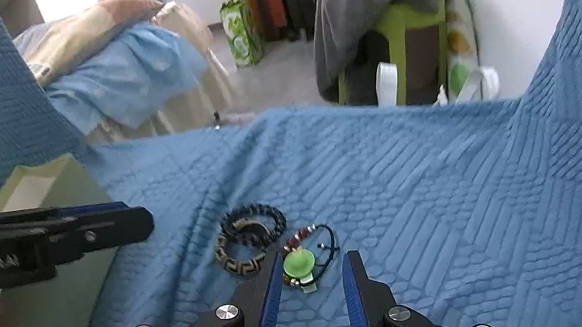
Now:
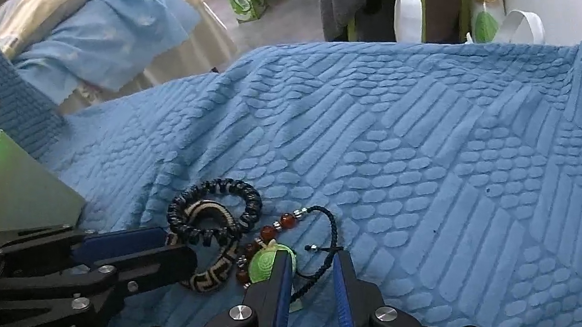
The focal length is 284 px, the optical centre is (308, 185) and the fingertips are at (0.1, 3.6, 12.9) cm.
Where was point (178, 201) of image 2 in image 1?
[225, 218]
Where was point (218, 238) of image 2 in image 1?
[257, 241]
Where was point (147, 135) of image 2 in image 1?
[184, 171]
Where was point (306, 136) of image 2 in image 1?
[310, 178]
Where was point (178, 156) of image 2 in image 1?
[219, 189]
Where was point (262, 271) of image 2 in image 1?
[295, 266]
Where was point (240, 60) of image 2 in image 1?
[259, 117]
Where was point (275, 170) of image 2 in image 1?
[290, 202]
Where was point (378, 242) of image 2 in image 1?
[359, 244]
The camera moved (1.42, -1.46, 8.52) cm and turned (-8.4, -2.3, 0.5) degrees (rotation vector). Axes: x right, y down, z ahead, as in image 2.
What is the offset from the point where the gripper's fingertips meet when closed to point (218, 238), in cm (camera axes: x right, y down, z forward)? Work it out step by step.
Same point in image 1: (257, 241)
Lens distortion: small
With the camera's turn undone = (257, 241) rotated by (8.4, 2.3, -0.5) degrees = (270, 199)
Parallax in x = 270 − 218 = 52 px
Pixels from centre = 270 − 308 = -38 px
Depth = (focal length × move right − pixels from centre × move ahead) ÷ parallax = (284 × 1.42 − (-38) × 8.52) ÷ 52 = (403.28 − (-323.76)) ÷ 52 = 727.04 ÷ 52 = 14.0 cm
Right of the camera ≈ -4.7 cm
Down from the camera ≈ 2.7 cm
From the fingertips = (right, down, depth) − fingertips = (-4.7, 2.7, 14.0) − (0.1, 3.6, 12.9) = (-4.8, -0.9, 1.1) cm
Between the fingers? maybe
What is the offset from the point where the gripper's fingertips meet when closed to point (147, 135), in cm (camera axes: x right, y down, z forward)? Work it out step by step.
Same point in image 1: (184, 171)
Lens distortion: too large to triangulate
Estimated depth ≈ 22.4 cm
Right of the camera ≈ -14.6 cm
Down from the camera ≈ -4.6 cm
From the fingertips = (right, down, depth) − fingertips = (-14.6, -4.6, 22.4) − (0.1, 3.6, 12.9) = (-14.7, -8.2, 9.5) cm
Between the fingers? no
